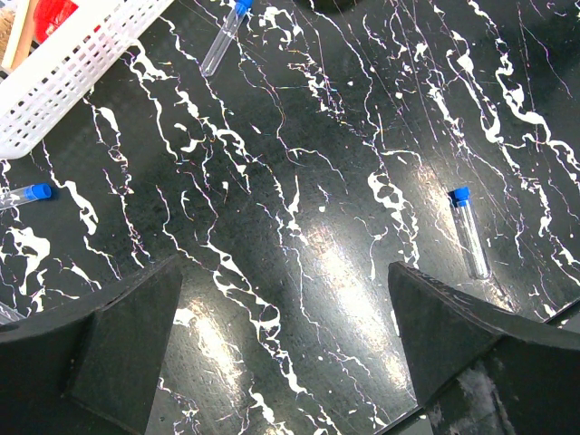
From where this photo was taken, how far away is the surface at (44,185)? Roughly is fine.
About 30 cm from the camera.

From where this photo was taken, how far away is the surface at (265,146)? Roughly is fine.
About 33 cm from the camera.

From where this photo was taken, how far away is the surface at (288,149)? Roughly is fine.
About 33 cm from the camera.

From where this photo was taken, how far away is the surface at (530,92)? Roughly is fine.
About 35 cm from the camera.

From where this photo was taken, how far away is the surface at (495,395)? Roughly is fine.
About 7 cm from the camera.

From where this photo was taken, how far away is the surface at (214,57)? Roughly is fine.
About 33 cm from the camera.

